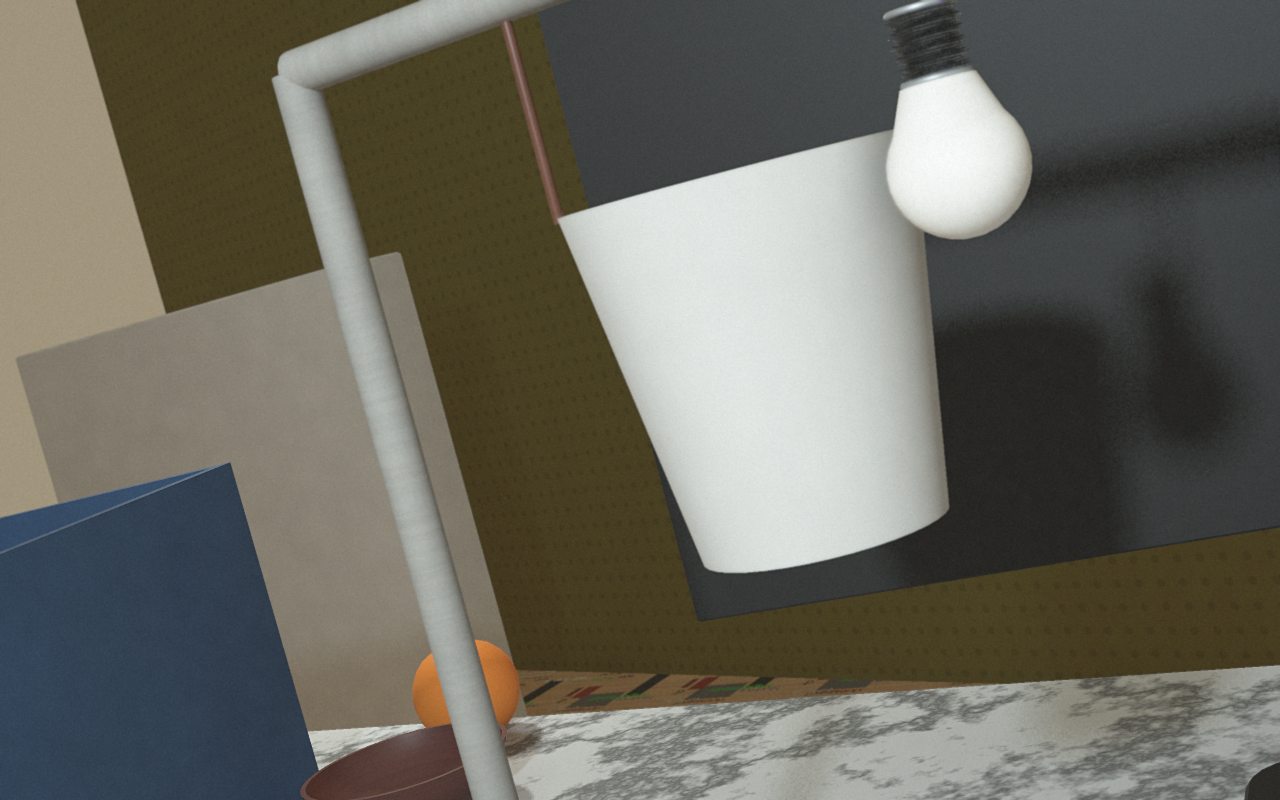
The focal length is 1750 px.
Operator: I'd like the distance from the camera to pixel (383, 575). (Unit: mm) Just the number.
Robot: 2872
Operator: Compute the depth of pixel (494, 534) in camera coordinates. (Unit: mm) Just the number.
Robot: 4728
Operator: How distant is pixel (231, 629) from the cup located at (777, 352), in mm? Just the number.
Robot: 711
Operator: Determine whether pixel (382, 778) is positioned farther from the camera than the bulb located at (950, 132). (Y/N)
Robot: Y
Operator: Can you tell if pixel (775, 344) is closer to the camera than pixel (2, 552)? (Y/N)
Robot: Y
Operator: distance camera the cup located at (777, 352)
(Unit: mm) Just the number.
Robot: 398
